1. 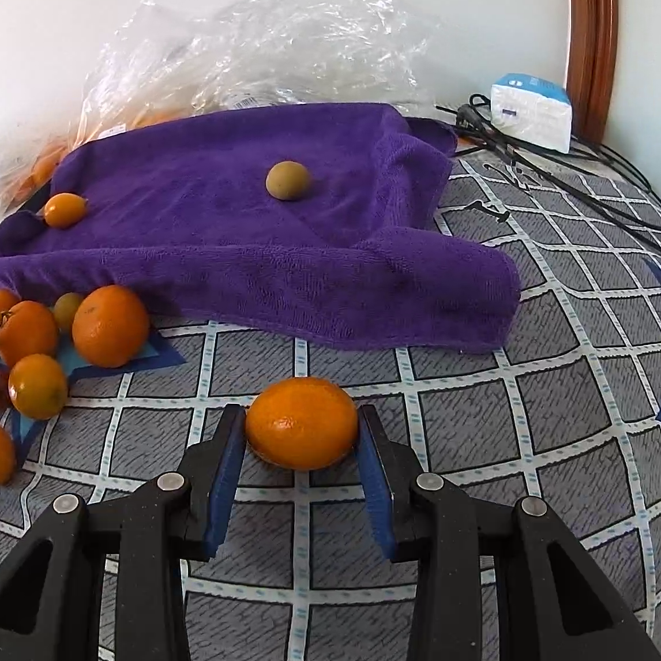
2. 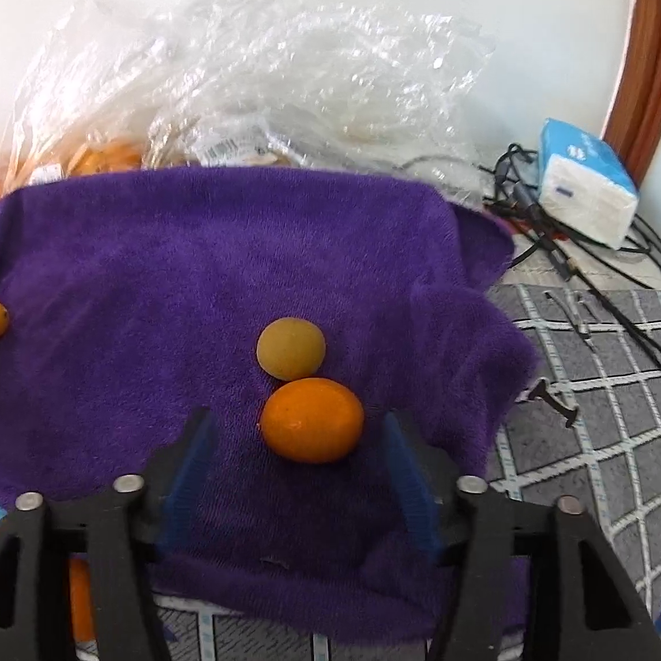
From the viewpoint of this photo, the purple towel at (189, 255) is 19.9 centimetres away.
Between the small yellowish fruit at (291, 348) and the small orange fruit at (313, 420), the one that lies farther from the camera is the small yellowish fruit.
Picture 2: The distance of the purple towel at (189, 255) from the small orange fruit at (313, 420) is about 13.0 centimetres.
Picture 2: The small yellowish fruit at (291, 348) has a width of 2.7 centimetres.
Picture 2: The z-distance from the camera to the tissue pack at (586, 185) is 19.4 centimetres.
